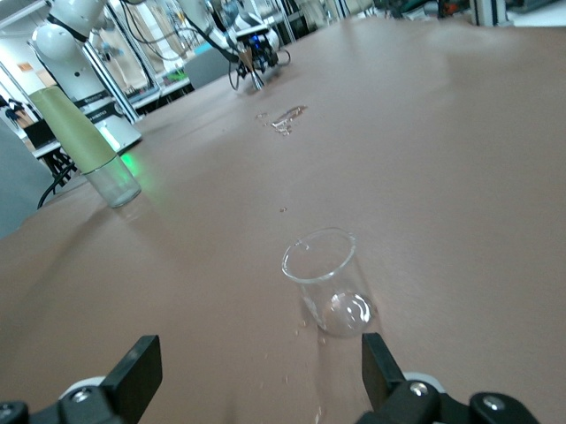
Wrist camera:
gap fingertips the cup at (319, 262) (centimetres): 15
